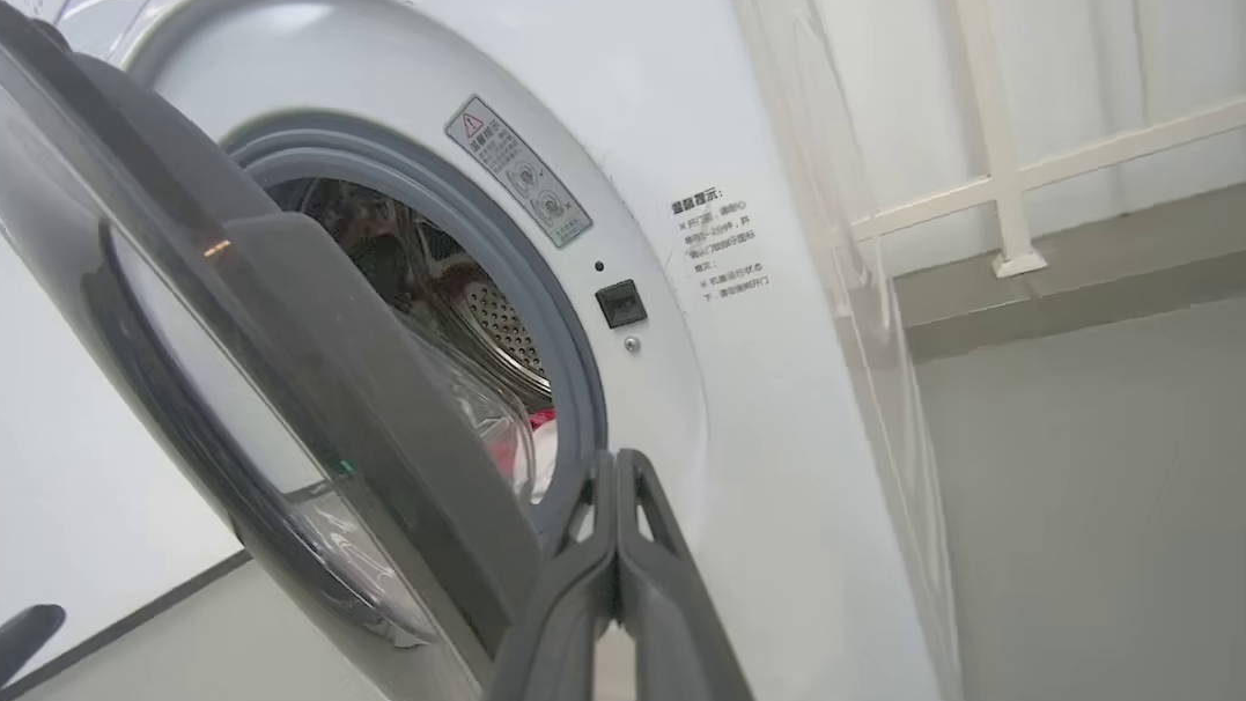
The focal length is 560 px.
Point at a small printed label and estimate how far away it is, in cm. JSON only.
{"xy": [492, 142], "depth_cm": 27.1}
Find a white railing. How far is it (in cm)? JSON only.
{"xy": [1011, 177], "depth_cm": 81.1}
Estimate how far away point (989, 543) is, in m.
0.590
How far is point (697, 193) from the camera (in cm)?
22.7
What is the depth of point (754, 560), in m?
0.307
